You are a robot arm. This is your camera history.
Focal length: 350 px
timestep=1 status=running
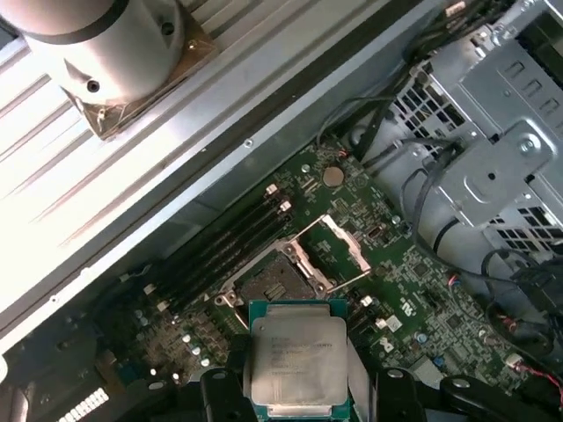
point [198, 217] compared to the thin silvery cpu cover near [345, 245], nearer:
Point [198, 217]
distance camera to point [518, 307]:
0.33 meters
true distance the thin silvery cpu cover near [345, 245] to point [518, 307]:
0.17 meters
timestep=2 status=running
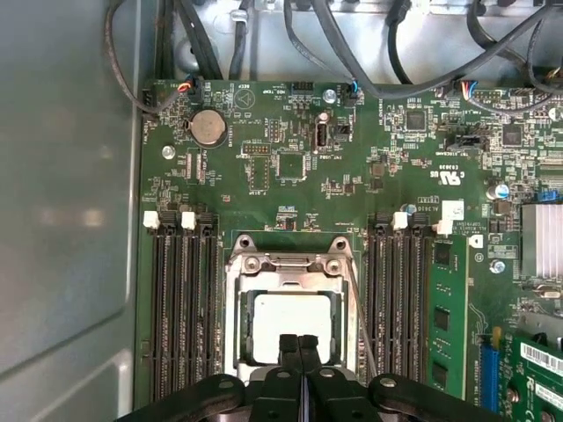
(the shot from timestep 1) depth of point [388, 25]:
0.20 meters
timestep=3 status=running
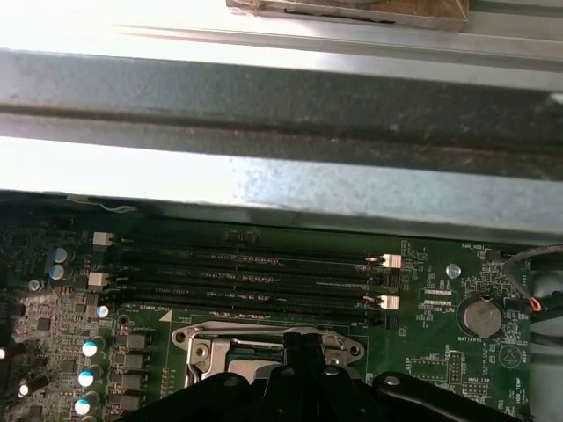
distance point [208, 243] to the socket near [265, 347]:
0.06 meters
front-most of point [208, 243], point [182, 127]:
Point [182, 127]
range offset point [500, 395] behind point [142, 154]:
0.14 meters
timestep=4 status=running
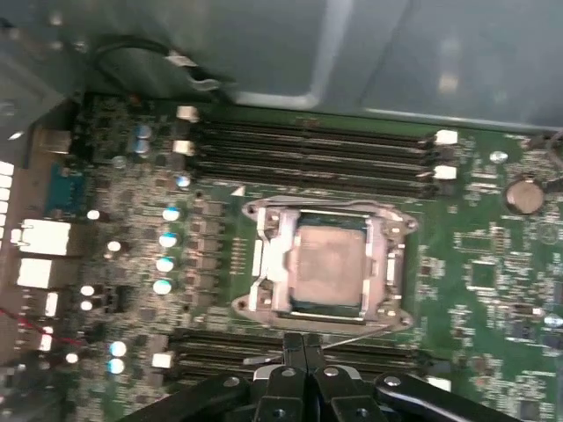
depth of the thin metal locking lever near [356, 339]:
0.20 meters
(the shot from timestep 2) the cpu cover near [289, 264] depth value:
0.20 meters
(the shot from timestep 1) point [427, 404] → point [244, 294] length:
0.24 meters
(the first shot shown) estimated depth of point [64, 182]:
0.37 meters
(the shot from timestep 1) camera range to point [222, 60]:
0.38 meters
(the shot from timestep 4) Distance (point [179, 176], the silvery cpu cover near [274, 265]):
0.08 meters
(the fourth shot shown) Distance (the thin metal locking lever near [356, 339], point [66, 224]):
0.17 meters
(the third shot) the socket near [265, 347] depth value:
0.18 meters
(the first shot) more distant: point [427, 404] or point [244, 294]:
Point [244, 294]
